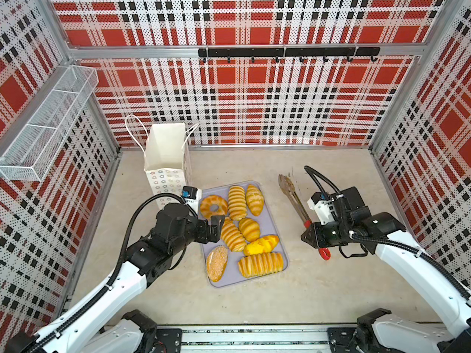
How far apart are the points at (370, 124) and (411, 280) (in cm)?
84.0
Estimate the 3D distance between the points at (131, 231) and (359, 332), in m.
0.60
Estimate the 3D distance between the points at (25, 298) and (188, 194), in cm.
53.4
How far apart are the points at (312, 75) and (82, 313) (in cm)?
98.2
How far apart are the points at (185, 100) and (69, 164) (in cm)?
48.4
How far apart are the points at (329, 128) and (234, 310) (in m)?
0.84
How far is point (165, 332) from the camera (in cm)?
76.4
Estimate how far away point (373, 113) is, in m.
1.14
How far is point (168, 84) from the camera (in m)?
1.04
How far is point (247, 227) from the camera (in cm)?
93.0
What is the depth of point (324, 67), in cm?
98.9
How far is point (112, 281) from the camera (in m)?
0.50
